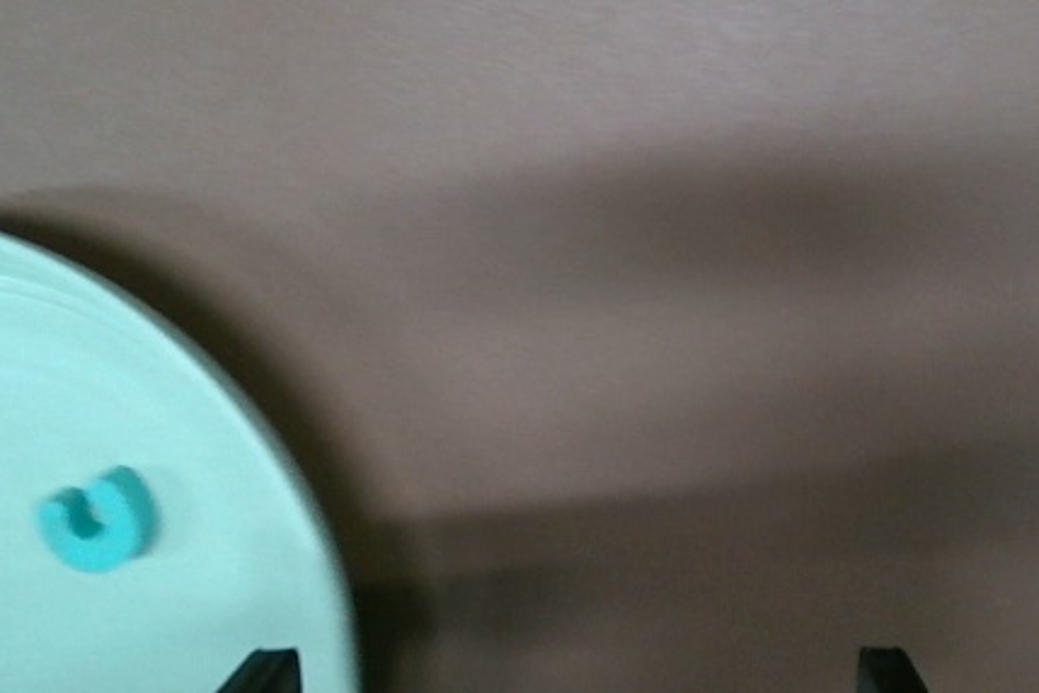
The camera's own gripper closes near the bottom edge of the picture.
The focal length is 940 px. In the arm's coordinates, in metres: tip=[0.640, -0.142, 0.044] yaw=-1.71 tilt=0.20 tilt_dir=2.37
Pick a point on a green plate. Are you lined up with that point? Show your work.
Green plate: pixel (18, 376)
Where the gripper would land: (622, 534)
Offset right in the image ≈ -0.139 m
Offset up in the image ≈ 0.037 m
Image right, in the arm's axes = (cos(yaw), sin(yaw)) = (cos(-1.71), sin(-1.71)) = (-0.139, -0.990)
Image up, in the arm's axes = (-sin(yaw), cos(yaw)) = (0.990, -0.139)
Move = offset right * image right + offset up * image up = -0.139 * (-0.139, -0.990) + 0.037 * (0.990, -0.139) = (0.056, 0.132) m
New position = tip + move = (0.640, -0.142) + (0.056, 0.132) = (0.696, -0.010) m
Distance to move = sqrt(0.056^2 + 0.132^2) = 0.143 m
Lined up (within 0.02 m)? 0.143 >= 0.02, so no
